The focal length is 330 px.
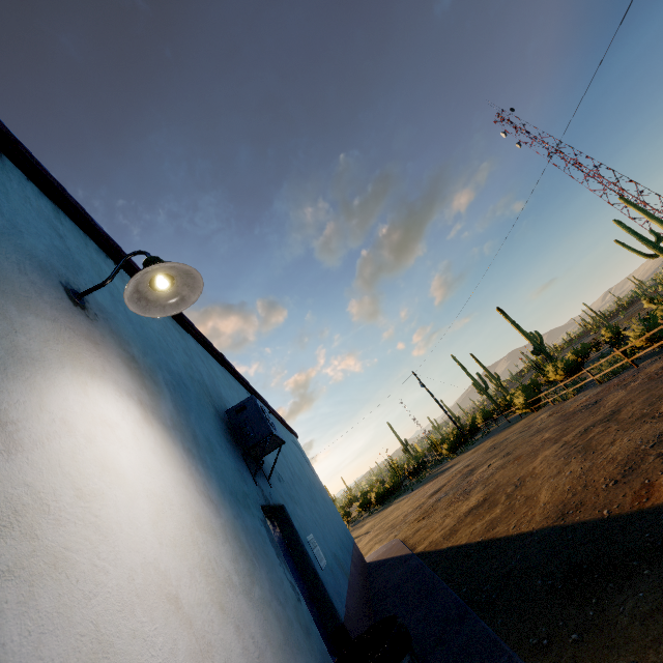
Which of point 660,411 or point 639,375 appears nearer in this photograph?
point 660,411

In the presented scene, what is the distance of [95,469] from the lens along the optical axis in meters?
1.39

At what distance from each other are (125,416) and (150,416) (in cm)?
30

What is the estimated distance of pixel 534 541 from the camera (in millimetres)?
4625

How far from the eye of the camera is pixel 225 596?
1.77 metres

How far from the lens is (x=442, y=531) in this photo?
8.35 meters

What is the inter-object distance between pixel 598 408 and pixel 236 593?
1182cm

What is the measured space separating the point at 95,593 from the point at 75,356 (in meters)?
1.12

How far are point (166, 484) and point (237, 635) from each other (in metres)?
0.83

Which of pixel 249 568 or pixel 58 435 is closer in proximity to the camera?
pixel 58 435

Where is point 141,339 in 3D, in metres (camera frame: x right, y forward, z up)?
(-1.61, 2.80, -0.07)

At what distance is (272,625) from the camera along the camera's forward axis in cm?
210

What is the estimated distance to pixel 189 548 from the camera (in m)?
1.70

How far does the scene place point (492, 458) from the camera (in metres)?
14.1

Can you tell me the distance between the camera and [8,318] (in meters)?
1.41

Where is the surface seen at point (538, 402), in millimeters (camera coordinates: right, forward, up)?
(13589, 21797, -4666)

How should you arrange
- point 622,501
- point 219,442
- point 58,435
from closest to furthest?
1. point 58,435
2. point 219,442
3. point 622,501

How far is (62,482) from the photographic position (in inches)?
46.9

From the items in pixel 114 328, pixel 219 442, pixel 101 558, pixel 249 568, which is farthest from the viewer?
pixel 219 442

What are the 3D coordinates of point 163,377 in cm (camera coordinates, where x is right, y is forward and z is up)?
(-141, 277, -39)

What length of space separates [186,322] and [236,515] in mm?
2971

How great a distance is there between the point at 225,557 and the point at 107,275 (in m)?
2.46

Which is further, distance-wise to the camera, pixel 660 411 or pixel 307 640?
pixel 660 411
